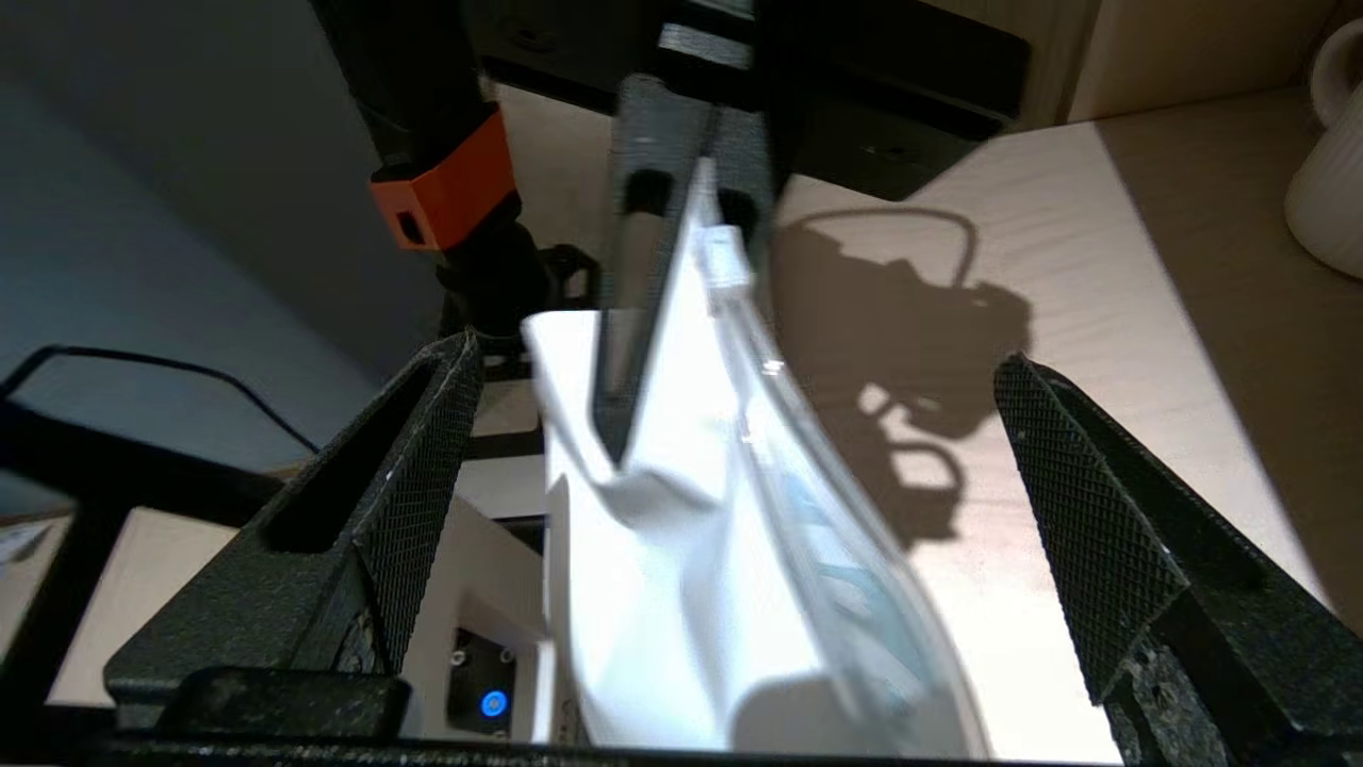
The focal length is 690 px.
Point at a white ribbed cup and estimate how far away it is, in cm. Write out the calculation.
Location: (1323, 206)
Opposite edges: (1324, 45), (1324, 261)
Apparent size = 261 − 45 = 216 px
Physical size ≈ 11.2 cm
Depth = focal length × physical size / apparent size = 690 × 11.2 / 216 = 35.8 cm
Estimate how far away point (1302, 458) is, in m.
0.301
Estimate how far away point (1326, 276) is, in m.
0.341
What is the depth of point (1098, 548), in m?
0.086
